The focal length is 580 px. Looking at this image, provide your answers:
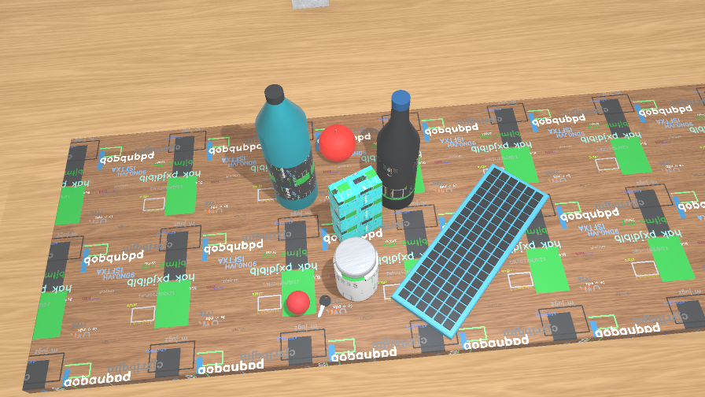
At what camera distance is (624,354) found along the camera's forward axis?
1.795 m

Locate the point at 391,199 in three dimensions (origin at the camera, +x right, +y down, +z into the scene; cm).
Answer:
(7.6, 0.2, 112.2)

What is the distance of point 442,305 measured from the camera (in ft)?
3.412

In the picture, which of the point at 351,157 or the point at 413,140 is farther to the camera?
the point at 351,157

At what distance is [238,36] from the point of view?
253.1 cm

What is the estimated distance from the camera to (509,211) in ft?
3.707

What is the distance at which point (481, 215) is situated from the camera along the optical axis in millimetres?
1128

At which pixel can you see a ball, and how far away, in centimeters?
[297,302], 102.3 centimeters

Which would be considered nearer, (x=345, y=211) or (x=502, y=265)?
(x=345, y=211)

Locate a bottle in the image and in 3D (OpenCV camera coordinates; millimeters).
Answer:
[398,154], at (79, -75, 991)

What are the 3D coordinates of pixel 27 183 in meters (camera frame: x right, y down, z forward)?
(-1.228, -0.055, 2.185)

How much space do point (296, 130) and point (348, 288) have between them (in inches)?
11.33

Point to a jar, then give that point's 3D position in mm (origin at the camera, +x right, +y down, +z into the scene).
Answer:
(356, 268), at (7, 117, 962)

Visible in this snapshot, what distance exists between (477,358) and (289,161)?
1.095 meters

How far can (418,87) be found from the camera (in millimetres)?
2355

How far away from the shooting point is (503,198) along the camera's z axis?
1141mm

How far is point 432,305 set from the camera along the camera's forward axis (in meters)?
1.038

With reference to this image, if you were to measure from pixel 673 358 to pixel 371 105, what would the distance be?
1.364m

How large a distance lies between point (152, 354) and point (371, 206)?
470 mm

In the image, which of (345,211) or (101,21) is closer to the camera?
(345,211)
